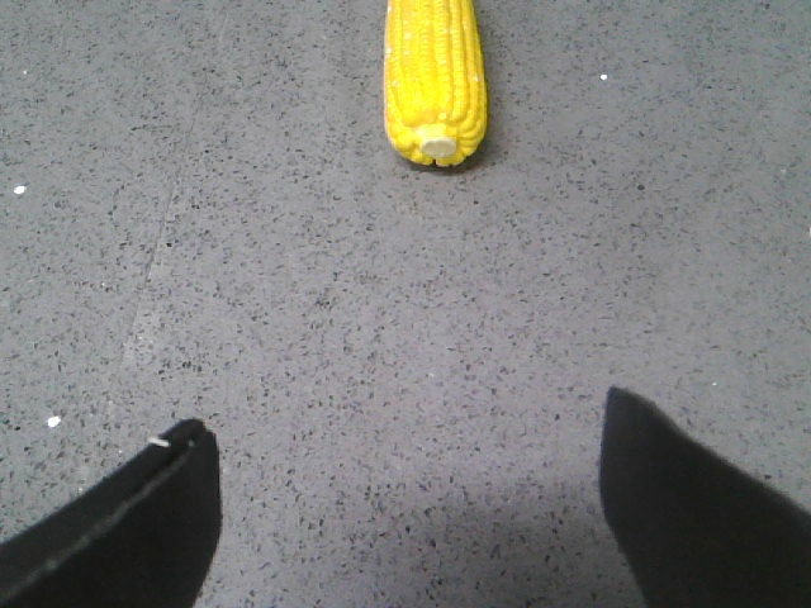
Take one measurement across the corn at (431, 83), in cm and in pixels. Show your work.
True size ≈ 5.0 cm
Opposite edges: (384, 83), (487, 83)
Size in pixels = 487 - 384 = 103 px
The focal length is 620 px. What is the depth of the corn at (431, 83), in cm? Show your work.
Distance from the camera = focal length · true size / size in pixels = 620 · 5.0 / 103 = 30.1 cm
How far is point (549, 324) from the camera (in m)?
0.276
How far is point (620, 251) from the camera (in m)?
0.295
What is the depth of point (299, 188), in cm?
31.9
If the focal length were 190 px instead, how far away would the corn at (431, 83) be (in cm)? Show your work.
Distance from the camera = focal length · true size / size in pixels = 190 · 5.0 / 103 = 9.2 cm
